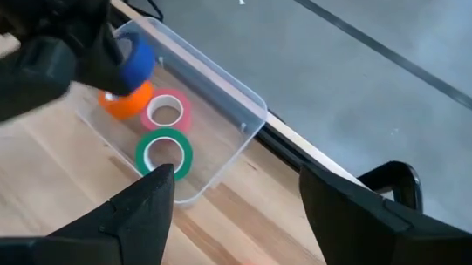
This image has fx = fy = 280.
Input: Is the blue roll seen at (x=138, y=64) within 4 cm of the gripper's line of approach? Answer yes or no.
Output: no
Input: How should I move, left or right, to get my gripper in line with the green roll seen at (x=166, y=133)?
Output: left
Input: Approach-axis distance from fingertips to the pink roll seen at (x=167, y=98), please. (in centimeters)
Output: 23.9 cm
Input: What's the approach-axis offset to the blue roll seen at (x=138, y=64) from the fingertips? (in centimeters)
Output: 16.0 cm
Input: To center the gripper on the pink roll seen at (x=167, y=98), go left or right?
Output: left
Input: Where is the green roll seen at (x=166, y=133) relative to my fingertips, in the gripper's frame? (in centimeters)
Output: left 6.3 cm / down 5.8 cm / forward 18.4 cm
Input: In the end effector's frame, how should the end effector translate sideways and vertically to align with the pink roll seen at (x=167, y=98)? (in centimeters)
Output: left 6.8 cm / down 3.4 cm
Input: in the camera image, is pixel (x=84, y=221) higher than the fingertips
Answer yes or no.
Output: no
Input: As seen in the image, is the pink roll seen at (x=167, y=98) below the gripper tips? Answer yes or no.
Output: no
